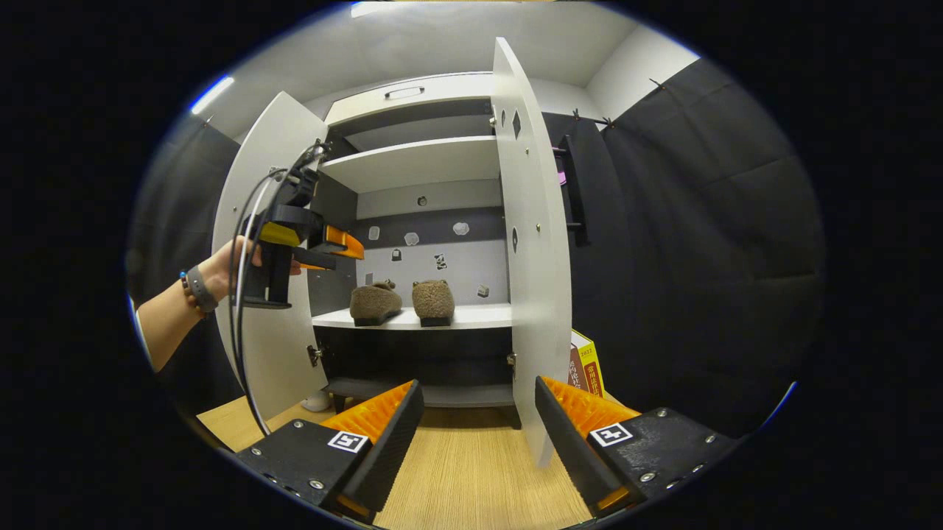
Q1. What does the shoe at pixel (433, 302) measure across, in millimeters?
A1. 73

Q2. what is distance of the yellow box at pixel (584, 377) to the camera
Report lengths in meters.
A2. 0.451

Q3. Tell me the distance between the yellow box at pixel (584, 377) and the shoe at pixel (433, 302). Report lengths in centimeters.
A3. 39.8

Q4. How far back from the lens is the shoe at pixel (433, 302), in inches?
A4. 16.1

